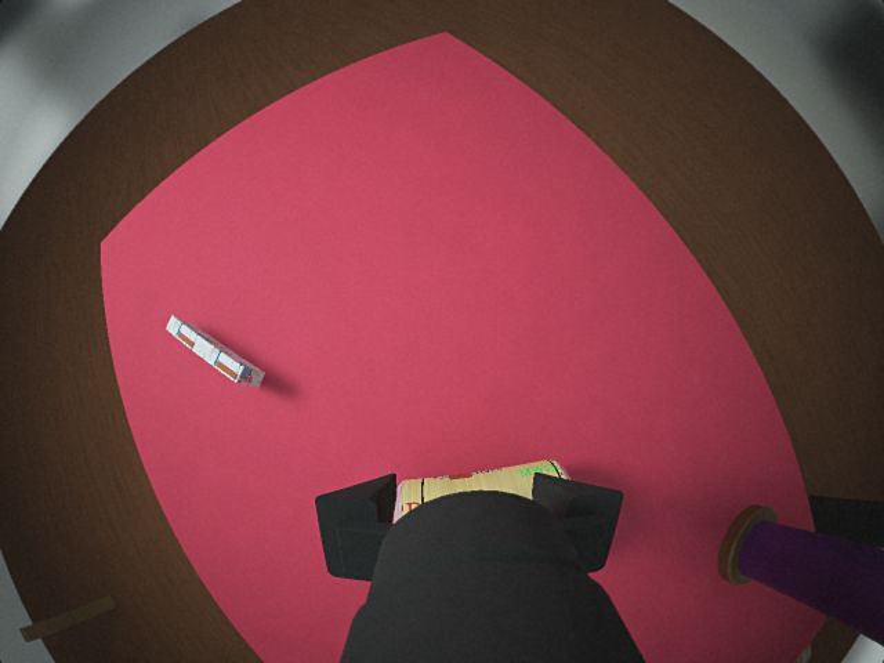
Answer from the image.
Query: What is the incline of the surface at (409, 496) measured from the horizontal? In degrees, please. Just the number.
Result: 58
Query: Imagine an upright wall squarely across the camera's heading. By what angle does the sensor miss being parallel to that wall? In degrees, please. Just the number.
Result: 76
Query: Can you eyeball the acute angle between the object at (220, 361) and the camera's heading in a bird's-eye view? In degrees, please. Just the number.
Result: 62
